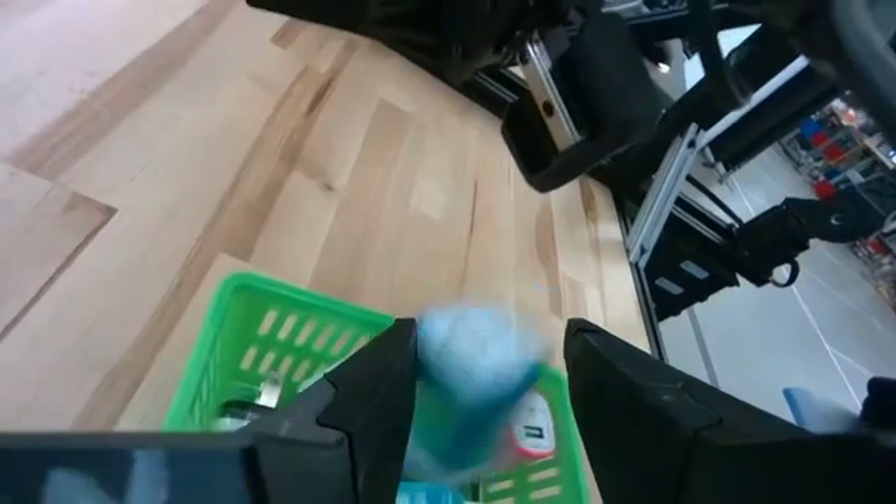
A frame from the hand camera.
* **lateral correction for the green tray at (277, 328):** left
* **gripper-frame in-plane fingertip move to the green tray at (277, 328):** 7.4 centimeters to the left, then 2.5 centimeters down
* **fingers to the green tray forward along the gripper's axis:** 4.9 centimeters
